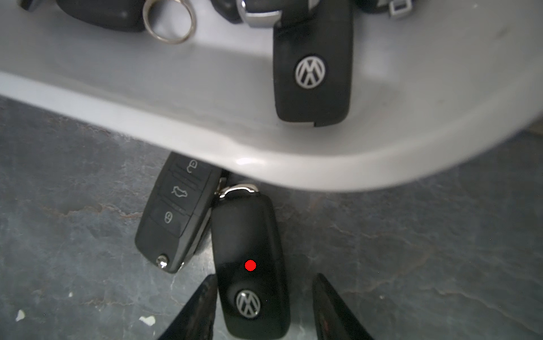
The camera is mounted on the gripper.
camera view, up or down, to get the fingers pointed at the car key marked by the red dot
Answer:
up
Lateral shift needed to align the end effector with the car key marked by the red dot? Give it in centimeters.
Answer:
0.8 cm left
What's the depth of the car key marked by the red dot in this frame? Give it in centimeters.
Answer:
roughly 9.0 cm
